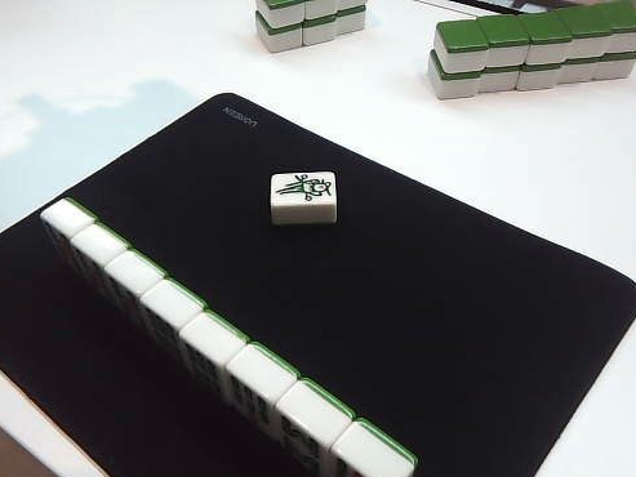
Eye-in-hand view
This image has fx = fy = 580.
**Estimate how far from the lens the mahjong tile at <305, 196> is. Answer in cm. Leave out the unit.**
38.9

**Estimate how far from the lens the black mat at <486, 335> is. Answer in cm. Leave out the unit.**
34.0

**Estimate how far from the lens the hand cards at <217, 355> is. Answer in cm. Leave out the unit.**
28.8

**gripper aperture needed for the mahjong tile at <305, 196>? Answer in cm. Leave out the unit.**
4.5

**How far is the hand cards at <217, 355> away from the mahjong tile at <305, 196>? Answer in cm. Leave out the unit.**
14.8

